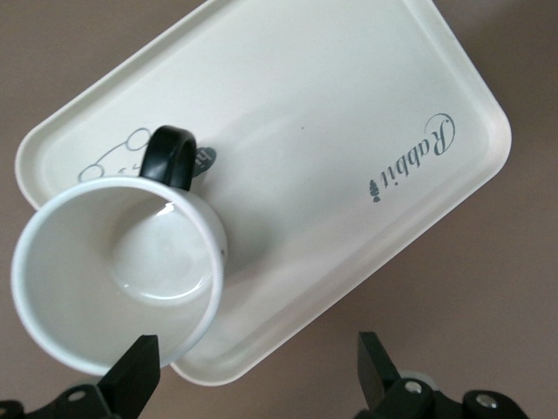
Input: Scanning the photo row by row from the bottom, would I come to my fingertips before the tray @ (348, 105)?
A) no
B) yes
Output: B)
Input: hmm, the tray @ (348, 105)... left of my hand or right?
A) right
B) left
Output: A)
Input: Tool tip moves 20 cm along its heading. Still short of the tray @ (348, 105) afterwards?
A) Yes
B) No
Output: B)
